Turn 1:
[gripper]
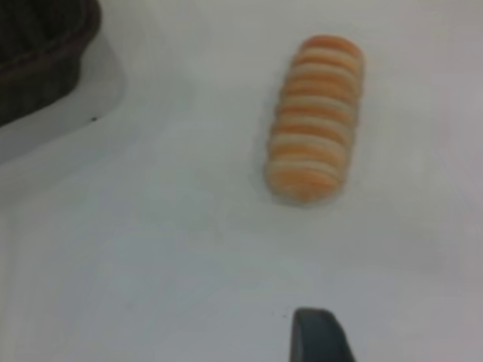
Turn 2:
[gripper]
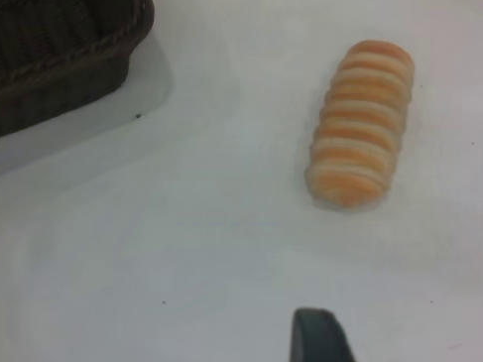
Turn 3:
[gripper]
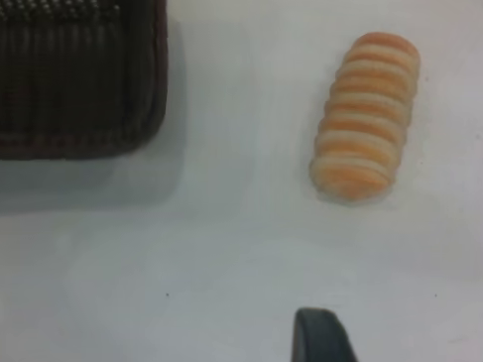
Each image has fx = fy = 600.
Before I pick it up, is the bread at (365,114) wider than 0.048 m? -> yes
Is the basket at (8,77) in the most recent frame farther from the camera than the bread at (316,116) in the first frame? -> yes
